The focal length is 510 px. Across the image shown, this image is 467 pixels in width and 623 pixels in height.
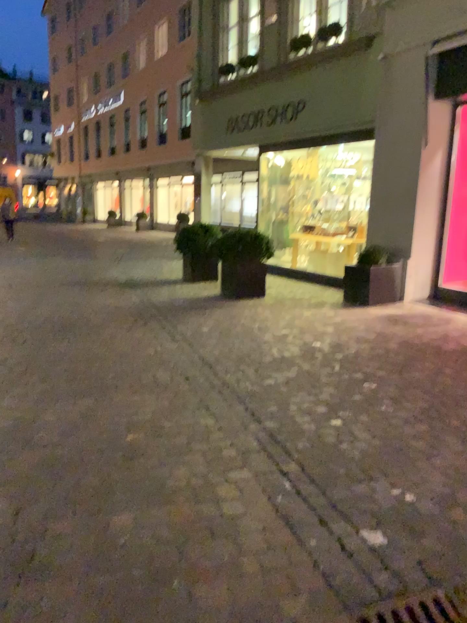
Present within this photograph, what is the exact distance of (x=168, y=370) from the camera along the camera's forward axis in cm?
407

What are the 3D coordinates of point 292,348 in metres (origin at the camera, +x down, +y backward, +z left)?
(0.40, -4.78, -0.55)

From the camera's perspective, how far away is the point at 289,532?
2.07 meters

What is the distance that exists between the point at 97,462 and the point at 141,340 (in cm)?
240

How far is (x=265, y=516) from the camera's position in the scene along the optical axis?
2.19 m

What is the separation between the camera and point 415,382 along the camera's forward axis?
3.84 metres

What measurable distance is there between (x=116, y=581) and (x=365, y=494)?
118 cm

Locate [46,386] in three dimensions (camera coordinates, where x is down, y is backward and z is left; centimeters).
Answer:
(57, -356, 129)

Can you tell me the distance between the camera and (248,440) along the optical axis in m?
2.89

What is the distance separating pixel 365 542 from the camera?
6.64ft

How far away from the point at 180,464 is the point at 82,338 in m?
2.64

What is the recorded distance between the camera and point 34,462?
2504 mm

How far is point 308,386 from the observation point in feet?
12.3

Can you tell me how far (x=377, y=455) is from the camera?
2719mm

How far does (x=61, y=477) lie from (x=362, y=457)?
151cm

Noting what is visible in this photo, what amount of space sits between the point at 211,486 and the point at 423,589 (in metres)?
0.98

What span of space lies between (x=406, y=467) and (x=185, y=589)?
4.46 feet

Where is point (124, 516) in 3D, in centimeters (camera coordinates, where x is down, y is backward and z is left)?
(87, -211, 44)
